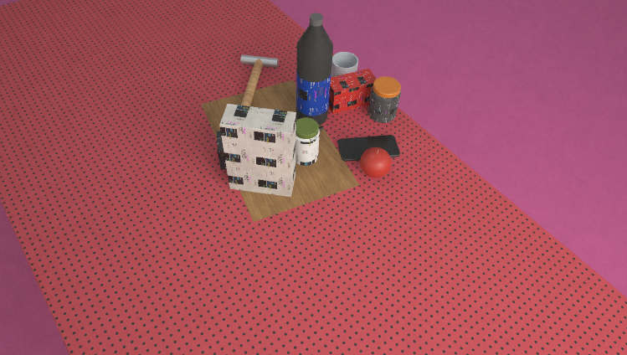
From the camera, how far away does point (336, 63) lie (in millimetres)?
1415

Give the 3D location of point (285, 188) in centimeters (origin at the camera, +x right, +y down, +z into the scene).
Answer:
(-6.5, 2.7, 115.2)

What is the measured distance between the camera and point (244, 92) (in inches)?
55.18

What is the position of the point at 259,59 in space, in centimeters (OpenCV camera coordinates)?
(-16.0, -35.1, 145.5)

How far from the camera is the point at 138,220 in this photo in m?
1.120

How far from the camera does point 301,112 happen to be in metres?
1.300

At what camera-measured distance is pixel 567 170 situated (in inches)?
85.61

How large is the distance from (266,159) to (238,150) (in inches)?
2.49

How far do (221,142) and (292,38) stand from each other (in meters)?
0.556

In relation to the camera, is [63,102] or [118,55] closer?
[63,102]

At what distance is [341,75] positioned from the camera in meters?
1.342

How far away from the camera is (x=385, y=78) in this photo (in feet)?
4.263

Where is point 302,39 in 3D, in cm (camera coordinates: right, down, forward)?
(-2.6, -32.4, 114.7)

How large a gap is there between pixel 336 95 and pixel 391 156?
0.724ft

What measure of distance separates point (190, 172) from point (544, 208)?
1526 millimetres

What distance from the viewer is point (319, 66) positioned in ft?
3.834

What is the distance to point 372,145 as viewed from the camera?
4.198ft

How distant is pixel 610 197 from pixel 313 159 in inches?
61.14

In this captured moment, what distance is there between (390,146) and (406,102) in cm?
119.9

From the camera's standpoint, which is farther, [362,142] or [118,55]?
[118,55]
